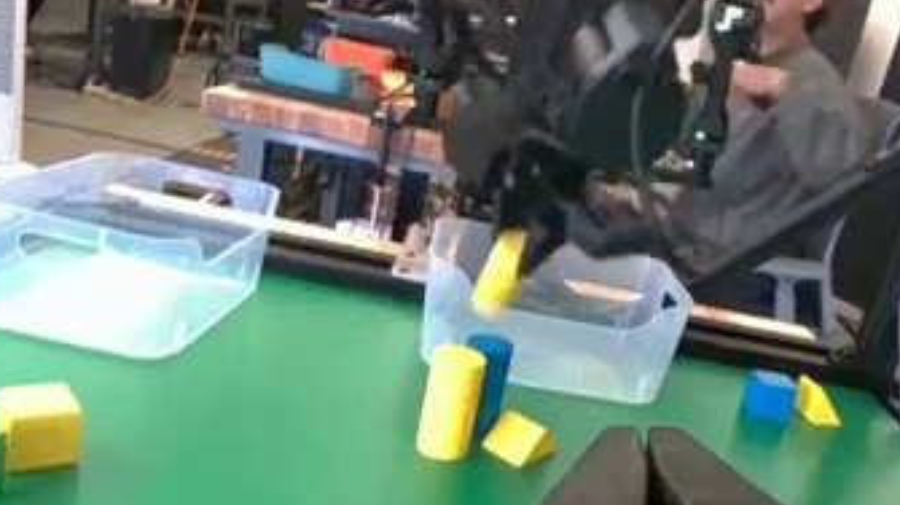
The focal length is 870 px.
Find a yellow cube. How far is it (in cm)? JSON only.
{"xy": [36, 409], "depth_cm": 41.3}
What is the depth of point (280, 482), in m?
0.456
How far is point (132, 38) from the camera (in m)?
4.612
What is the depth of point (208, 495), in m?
0.429
